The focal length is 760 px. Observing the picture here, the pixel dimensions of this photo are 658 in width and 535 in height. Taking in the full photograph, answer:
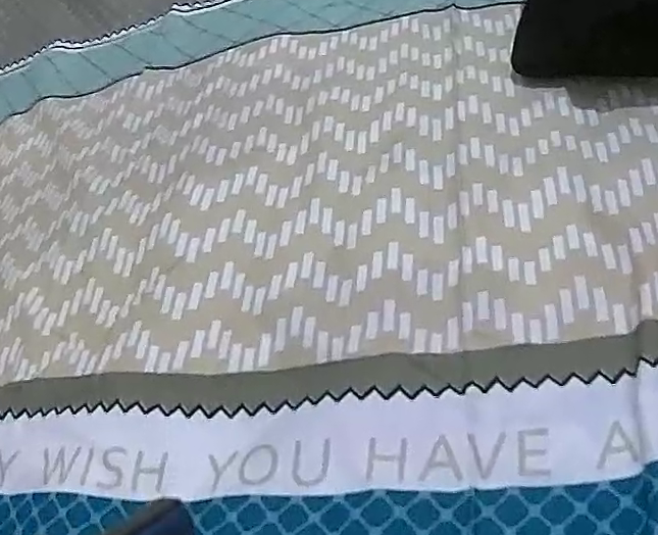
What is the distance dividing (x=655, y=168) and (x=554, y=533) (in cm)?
17.9

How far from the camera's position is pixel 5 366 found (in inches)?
14.57

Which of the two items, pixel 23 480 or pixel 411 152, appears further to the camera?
pixel 411 152

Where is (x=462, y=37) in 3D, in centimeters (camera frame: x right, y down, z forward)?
(7.8, -14.1, 44.5)

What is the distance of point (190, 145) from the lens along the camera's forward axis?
44.2 centimetres

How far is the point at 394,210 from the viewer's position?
1.173 feet

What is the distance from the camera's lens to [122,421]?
0.317 m

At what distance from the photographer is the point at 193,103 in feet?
1.566

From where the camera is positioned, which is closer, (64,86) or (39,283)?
(39,283)

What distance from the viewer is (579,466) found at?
0.248 metres

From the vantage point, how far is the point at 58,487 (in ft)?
0.993

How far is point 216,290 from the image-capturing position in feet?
1.176

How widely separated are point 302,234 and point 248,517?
0.146 metres

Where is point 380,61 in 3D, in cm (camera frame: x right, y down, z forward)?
(2.9, -12.5, 45.1)

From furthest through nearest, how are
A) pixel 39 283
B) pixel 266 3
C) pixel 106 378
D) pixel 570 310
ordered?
1. pixel 266 3
2. pixel 39 283
3. pixel 106 378
4. pixel 570 310

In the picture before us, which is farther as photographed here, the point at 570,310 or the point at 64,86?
the point at 64,86

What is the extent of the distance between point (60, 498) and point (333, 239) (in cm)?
17.1

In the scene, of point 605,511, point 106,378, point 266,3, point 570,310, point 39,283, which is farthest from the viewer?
point 266,3

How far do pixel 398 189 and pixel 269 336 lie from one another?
9.6 centimetres

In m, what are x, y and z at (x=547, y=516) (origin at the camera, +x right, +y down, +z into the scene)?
(0.073, 0.084, 0.239)

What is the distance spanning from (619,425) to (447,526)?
71 mm

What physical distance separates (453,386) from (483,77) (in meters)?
0.202

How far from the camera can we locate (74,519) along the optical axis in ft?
0.948
